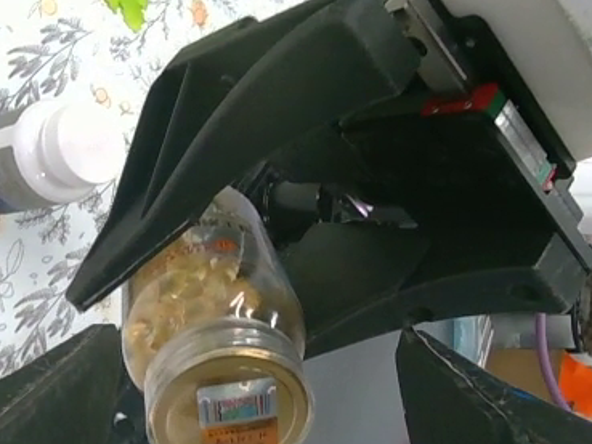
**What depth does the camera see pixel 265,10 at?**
Its depth is about 0.569 meters.

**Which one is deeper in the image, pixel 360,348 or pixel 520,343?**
The more distant is pixel 520,343.

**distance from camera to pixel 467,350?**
Pixel 467,350 sits about 0.893 meters away.

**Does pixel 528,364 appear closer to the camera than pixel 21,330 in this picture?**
No

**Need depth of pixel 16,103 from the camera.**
Somewhere near 0.352 meters.

